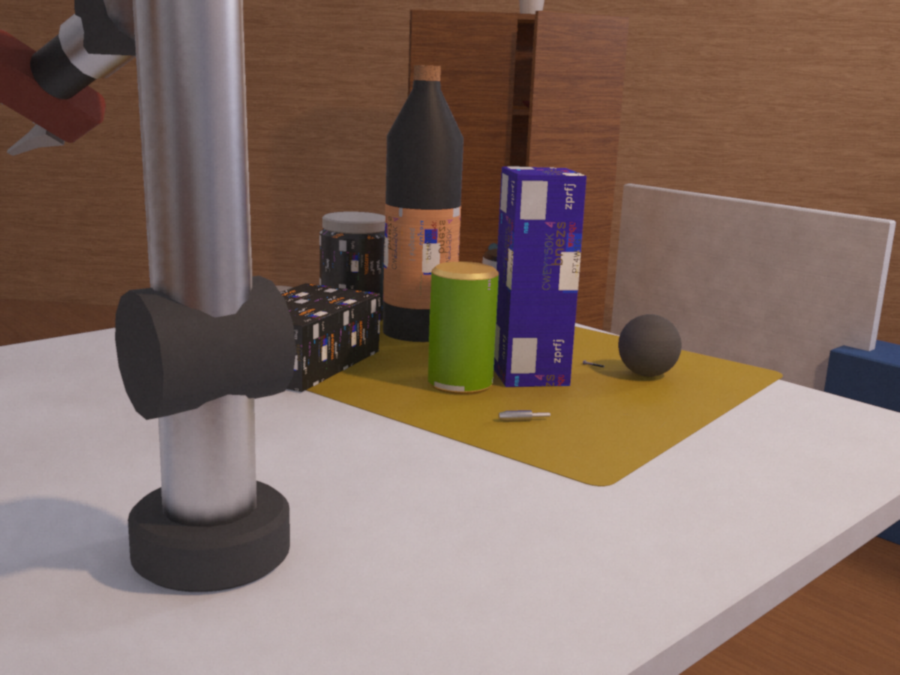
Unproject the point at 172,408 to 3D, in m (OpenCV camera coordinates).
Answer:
(-0.161, 0.041, 0.556)

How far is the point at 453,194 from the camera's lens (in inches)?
42.88

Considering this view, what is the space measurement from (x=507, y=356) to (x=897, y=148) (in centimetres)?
325.9

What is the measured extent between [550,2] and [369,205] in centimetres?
106.3

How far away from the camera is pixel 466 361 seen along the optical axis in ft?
3.065

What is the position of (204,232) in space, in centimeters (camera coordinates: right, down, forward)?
(-14.0, -5.9, 54.4)

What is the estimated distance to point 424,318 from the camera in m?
1.112

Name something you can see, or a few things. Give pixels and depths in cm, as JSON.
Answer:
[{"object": "plug", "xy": [520, 415], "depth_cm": 87.8}, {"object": "box", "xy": [538, 274], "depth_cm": 94.6}]

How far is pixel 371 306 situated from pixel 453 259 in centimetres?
12.7

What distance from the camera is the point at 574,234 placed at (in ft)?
3.086

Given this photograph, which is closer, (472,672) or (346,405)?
(472,672)

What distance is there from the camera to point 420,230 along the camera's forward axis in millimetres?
1083

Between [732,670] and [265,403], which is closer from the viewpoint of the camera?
[265,403]

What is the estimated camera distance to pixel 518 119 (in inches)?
107.35

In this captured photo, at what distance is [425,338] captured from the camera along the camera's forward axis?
3.672 feet

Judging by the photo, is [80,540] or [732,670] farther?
[732,670]

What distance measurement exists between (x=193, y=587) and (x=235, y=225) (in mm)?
219

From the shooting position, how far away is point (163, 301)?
21.66 inches
